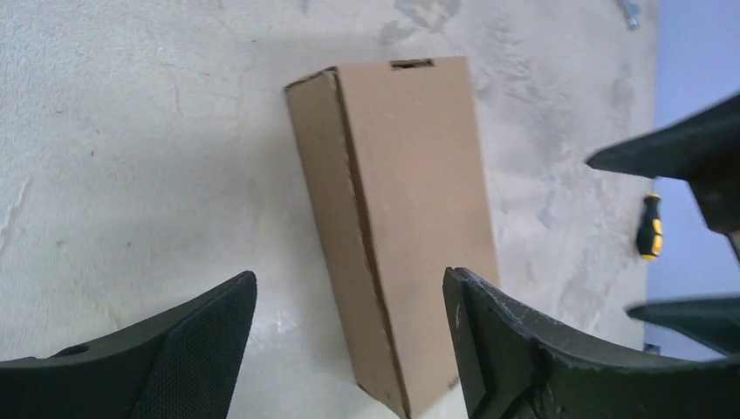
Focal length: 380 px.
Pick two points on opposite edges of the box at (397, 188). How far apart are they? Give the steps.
Actual size ~ 17.5 cm
Edge pixels: (373, 64), (439, 395)
Size in the image = sqrt((439 - 373)**2 + (395 - 64)**2) = 338 px
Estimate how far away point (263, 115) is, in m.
0.189
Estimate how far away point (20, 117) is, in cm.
13.3
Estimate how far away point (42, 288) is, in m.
0.138
